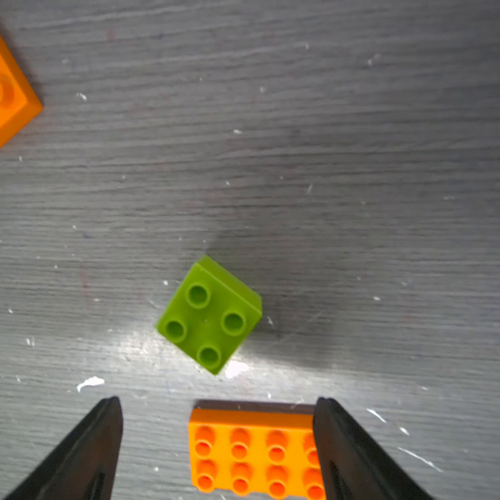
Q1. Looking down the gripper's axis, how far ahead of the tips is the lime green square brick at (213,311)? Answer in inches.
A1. Roughly 0.8 inches ahead of the tips.

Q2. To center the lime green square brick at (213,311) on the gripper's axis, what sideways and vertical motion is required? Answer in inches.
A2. Shift 0.2 inches to the left and 0.9 inches up.

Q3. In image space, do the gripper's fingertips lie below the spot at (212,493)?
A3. No.

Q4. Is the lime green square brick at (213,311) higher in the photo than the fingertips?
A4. Yes.

